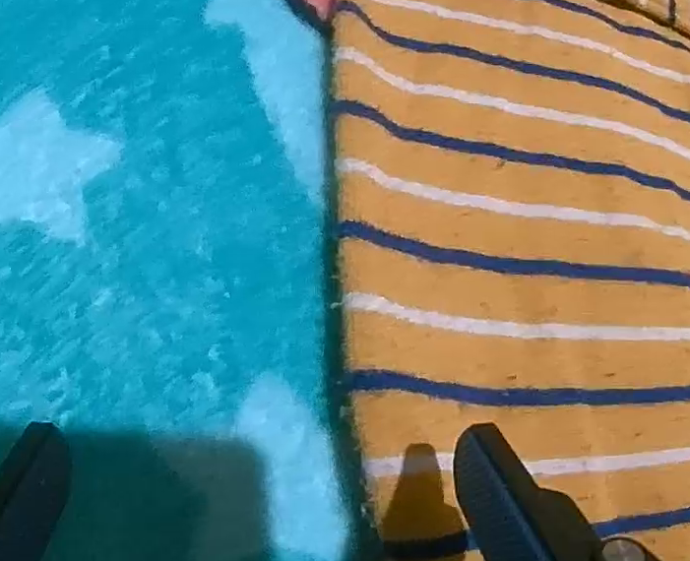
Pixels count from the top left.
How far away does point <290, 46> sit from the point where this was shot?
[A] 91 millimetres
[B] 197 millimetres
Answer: [B]
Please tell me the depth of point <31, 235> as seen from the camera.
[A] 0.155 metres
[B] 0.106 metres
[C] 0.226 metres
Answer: [A]
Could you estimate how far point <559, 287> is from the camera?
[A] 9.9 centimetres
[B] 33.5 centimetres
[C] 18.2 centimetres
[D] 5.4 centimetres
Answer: [C]
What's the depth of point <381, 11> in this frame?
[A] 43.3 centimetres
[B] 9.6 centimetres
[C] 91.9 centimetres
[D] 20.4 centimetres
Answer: [D]
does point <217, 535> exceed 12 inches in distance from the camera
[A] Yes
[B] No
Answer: [B]
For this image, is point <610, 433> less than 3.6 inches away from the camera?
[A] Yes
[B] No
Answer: [B]
